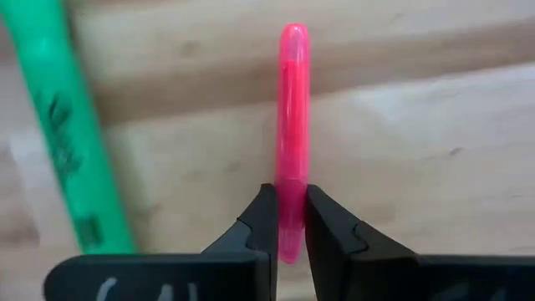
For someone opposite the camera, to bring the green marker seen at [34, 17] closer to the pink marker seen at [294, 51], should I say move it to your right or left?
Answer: left
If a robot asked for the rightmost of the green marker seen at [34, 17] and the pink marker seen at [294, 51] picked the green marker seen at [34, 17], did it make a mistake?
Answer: yes
